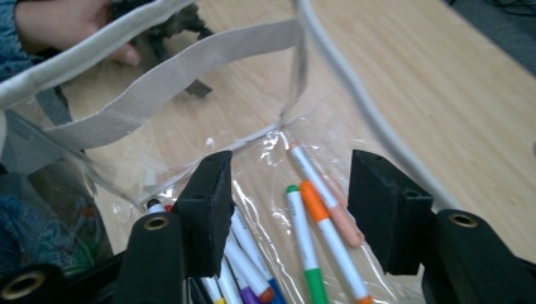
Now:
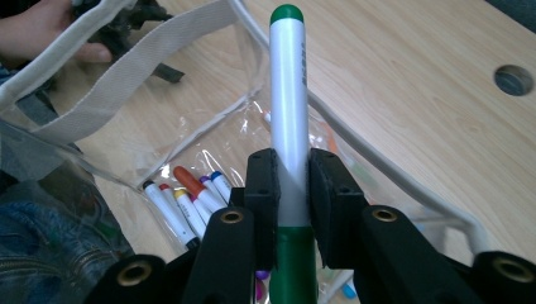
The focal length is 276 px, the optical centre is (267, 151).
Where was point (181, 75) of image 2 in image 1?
[208, 91]
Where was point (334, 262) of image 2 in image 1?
on the gripper
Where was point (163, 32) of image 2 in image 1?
[212, 44]
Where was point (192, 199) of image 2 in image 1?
hidden
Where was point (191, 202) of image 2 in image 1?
hidden
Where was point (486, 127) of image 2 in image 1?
[526, 202]
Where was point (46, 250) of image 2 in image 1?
[18, 259]
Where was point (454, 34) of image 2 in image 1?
[494, 99]
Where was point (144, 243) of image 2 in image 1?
hidden
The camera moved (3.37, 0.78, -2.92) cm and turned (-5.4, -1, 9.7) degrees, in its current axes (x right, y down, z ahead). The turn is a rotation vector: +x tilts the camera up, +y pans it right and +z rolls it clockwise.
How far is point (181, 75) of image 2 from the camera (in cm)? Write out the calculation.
In image 1: (208, 91)
Lens distortion: small
Without the rotation = (208, 91) rotated by (5.4, 1, -9.7) degrees = (200, 74)
Disparity in x = 200 - 181 = 19 px
Pixels from centre = 200 - 267 = -67 px
Depth = (focal length * move right - pixels from centre * move ahead) / disparity = (276 * 3.37 - (-67) * (-2.92)) / 19 = (930.12 - 195.64) / 19 = 734.48 / 19 = 38.7 cm
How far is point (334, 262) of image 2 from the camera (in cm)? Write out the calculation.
In image 1: it moves with the camera, so can't triangulate
Depth by eye ~ 7.9 cm
